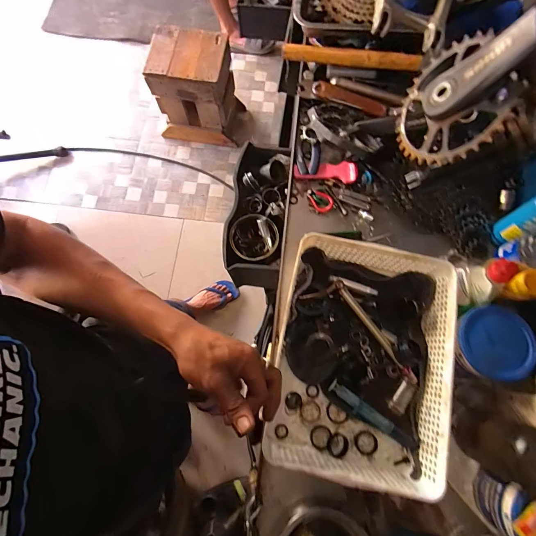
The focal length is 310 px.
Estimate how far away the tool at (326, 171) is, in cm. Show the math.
Opposite edges: (293, 172), (358, 172)
True size across the line of sight ≈ 12.4 cm
Apparent size = 358 − 293 = 65 px
Depth = focal length × true size / apparent size = 310 × 12.4 / 65 = 59.1 cm
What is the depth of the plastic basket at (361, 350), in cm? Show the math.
Opposite edges: (357, 240), (357, 488)
True size across the line of sight ≈ 38.3 cm
Apparent size = 488 − 240 = 248 px
Depth = focal length × true size / apparent size = 310 × 38.3 / 248 = 47.9 cm
